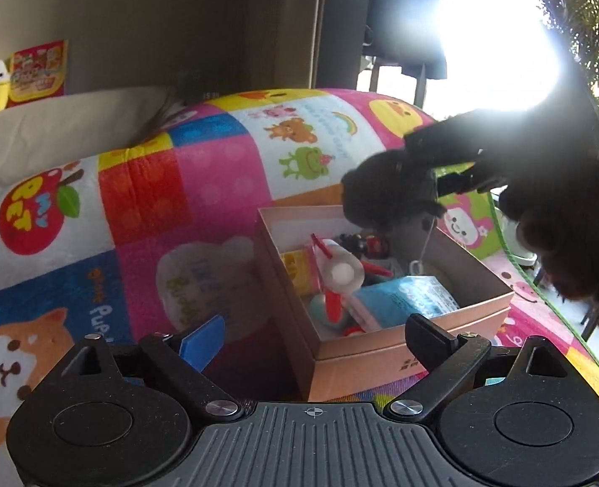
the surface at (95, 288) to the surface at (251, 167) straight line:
0.232 m
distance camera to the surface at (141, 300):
0.288 m
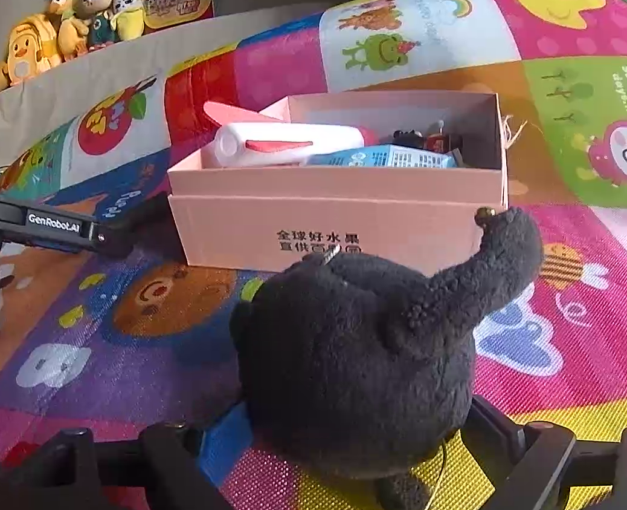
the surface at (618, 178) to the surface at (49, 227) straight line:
0.442 m
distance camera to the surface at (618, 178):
0.332 m
